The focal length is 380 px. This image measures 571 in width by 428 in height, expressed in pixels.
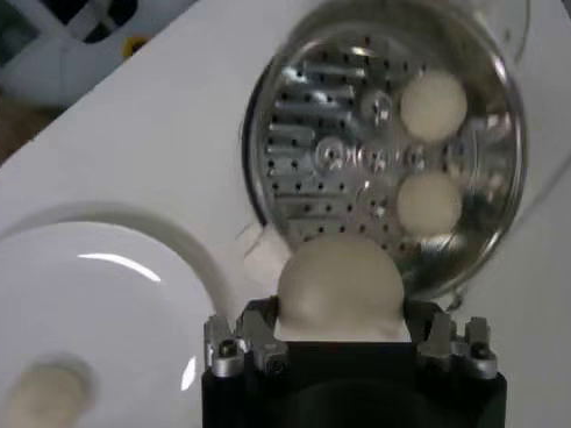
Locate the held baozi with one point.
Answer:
(337,285)

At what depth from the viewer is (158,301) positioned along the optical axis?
508 mm

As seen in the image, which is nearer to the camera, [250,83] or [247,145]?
[247,145]

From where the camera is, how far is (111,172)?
495 mm

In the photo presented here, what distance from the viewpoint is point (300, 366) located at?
0.484ft

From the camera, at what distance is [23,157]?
1.557 feet

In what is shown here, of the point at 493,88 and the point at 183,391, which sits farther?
the point at 183,391

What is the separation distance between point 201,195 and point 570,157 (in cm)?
67.1

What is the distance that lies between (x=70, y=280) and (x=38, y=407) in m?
0.139

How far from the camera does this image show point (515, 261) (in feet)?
1.948

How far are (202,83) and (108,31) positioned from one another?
56.9cm

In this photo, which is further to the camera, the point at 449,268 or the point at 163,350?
the point at 163,350

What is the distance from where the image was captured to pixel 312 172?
0.402 metres

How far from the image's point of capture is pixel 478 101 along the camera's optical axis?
41.0 centimetres

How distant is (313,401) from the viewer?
12.6 centimetres

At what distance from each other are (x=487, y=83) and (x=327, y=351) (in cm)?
36.9

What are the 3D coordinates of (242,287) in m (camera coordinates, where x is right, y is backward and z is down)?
(-0.059, -0.541, 0.103)

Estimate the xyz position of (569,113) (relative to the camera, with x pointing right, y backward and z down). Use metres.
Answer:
(0.530, -0.659, -0.188)
